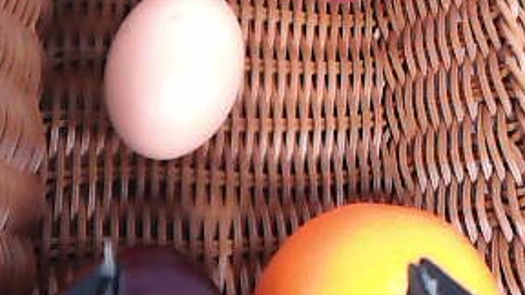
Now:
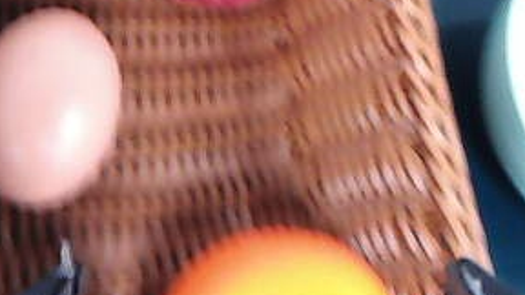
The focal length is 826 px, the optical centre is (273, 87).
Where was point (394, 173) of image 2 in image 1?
[491, 163]
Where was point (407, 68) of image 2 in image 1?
[510, 63]
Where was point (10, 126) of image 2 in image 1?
[148, 81]
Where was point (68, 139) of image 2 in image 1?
[199, 98]
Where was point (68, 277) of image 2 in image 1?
on the gripper
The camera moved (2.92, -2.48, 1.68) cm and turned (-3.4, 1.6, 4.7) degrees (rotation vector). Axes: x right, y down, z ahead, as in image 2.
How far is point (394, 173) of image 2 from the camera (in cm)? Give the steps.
In image 1: (491, 163)
Lens distortion: small
Without the rotation = (491, 163) rotated by (3.4, -1.6, -4.7) degrees = (469, 97)
Parallax in y = 97 - 173 = -76 px
Pixels from centre = 97 - 87 = 10 px
Depth = (focal length * move down - pixels from centre * move ahead) / parallax = (826 * (-2.48) - 10 * 1.68) / (-76) = (-2048.48 - 16.8) / (-76) = -2065.28 / (-76) = 27.2 cm
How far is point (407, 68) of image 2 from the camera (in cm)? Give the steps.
In image 1: (510, 63)
Lens distortion: small
Without the rotation = (510, 63) rotated by (3.4, -1.6, -4.7) degrees = (481, -4)
Parallax in x = 481 - 407 = 74 px
Pixels from centre = 481 - 273 = 208 px
Depth = (focal length * move right - pixels from centre * move ahead) / parallax = (826 * 2.92 - 208 * 1.68) / 74 = (2411.92 - 349.44) / 74 = 2062.48 / 74 = 27.9 cm
